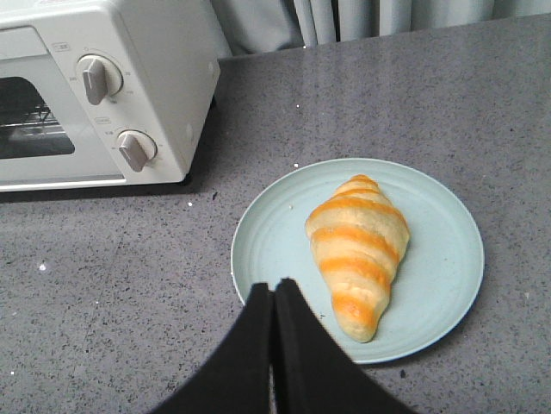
What's the distance from my viewpoint to the pale green plate at column 439, row 279? I need it in cm. Use a full sentence.
As far as I can tell, the pale green plate at column 439, row 279 is 33.2 cm from the camera.
Any idea how far the pale green plate at column 439, row 279 is from the bread at column 356, row 232? I need it in cm. Use a full sentence.
The pale green plate at column 439, row 279 and the bread at column 356, row 232 are 7.6 cm apart.
Find the true width of the bread at column 356, row 232. I need it in cm. Use a full sentence.
To grasp the bread at column 356, row 232, the gripper must open about 7.5 cm.
